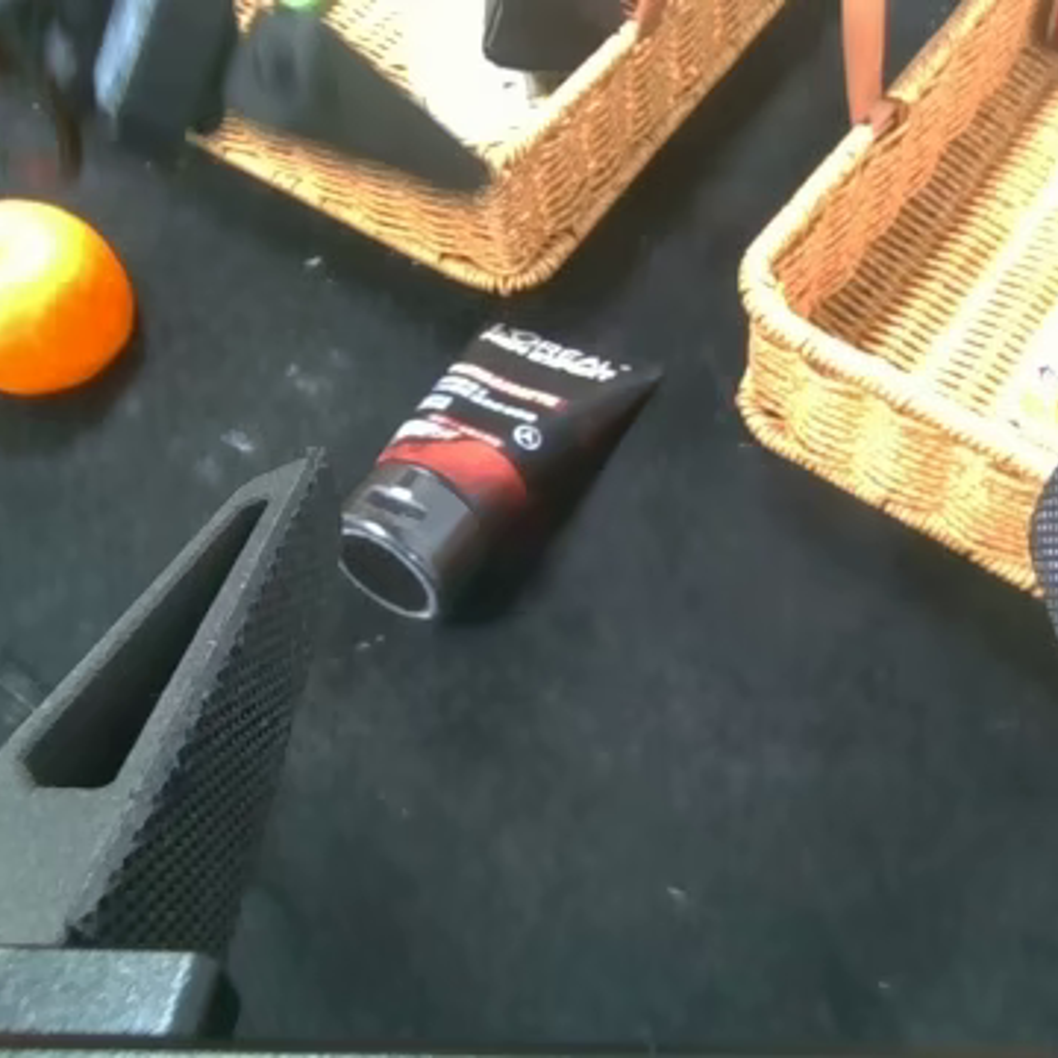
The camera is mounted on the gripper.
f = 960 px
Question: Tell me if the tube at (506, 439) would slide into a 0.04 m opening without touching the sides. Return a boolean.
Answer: False

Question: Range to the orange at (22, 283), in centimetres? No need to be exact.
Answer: The range from the camera to the orange at (22, 283) is 36 cm.

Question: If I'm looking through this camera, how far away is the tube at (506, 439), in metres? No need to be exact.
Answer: The tube at (506, 439) appears at a camera distance of 0.32 m.

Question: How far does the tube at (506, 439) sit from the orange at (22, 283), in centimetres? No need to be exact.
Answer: Straight-line distance, the orange at (22, 283) to the tube at (506, 439): 20 cm.

